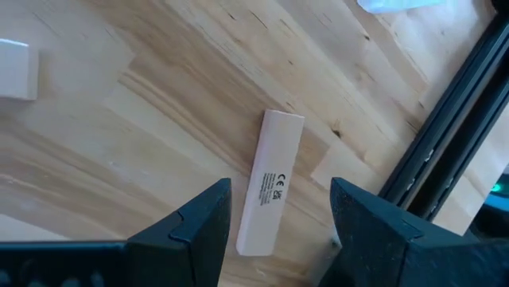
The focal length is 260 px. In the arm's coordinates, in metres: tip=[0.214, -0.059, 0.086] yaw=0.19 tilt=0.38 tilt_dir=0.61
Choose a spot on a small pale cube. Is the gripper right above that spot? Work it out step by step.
Small pale cube: pixel (18, 54)
Where the gripper would land: (227, 143)
Gap right in the picture ≈ -0.115 m
Gap up in the picture ≈ 0.059 m
Picture right, in the arm's axes = (cos(yaw), sin(yaw)) = (cos(0.19), sin(0.19)) = (0.982, 0.189)
Picture up, in the arm's axes = (-sin(yaw), cos(yaw)) = (-0.189, 0.982)
Move = gap right × picture right + gap up × picture up = -0.115 × (0.982, 0.189) + 0.059 × (-0.189, 0.982) = (-0.124, 0.036) m
New position = tip + move = (0.214, -0.059) + (-0.124, 0.036) = (0.090, -0.023) m
Distance to move = √((-0.124)² + 0.036²) = 0.129 m
Lined up (within 0.02 m)? 0.129 ≥ 0.02, so no
